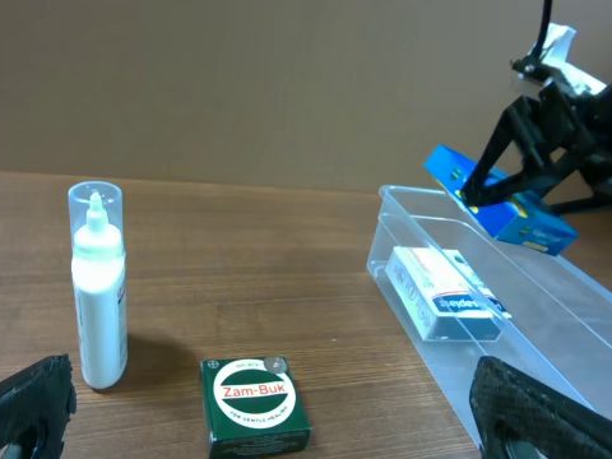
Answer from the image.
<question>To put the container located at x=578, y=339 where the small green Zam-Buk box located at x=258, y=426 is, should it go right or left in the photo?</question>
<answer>Left.</answer>
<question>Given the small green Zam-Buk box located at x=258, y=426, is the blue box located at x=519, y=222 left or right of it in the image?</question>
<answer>Right.</answer>
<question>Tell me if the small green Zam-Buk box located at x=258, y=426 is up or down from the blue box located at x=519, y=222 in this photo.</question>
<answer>Down.</answer>
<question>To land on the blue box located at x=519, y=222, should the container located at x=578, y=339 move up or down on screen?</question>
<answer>Up.</answer>
